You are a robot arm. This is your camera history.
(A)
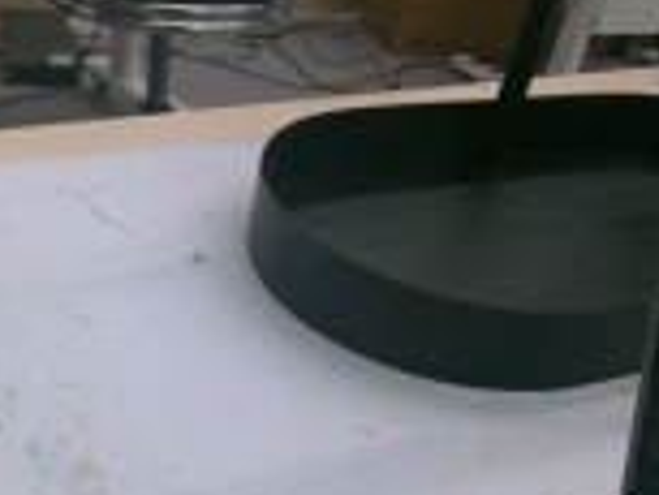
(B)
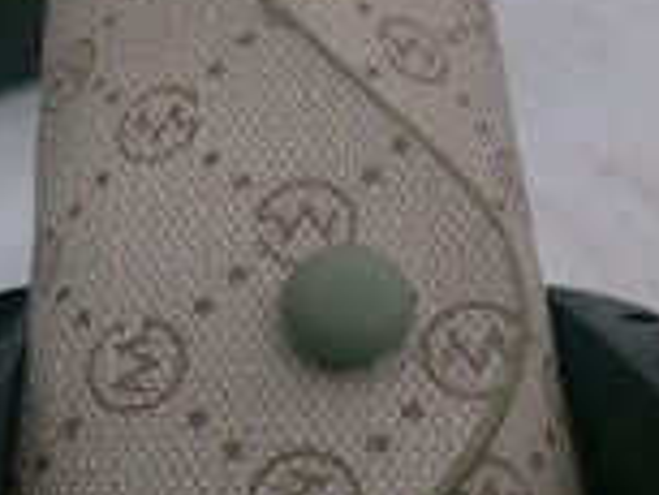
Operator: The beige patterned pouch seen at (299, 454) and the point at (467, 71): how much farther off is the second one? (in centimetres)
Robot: That's about 3.1 centimeters.
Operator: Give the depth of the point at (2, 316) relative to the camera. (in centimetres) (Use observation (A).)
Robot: The camera is 28.7 centimeters from the point at (2, 316).
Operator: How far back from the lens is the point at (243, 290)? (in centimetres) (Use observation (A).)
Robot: Looks like 32.7 centimeters.
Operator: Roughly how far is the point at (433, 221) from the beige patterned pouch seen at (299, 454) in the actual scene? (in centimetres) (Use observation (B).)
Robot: Around 2.7 centimeters, point to point.
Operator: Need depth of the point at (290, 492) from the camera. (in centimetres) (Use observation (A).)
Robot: 24.4 centimeters or so.
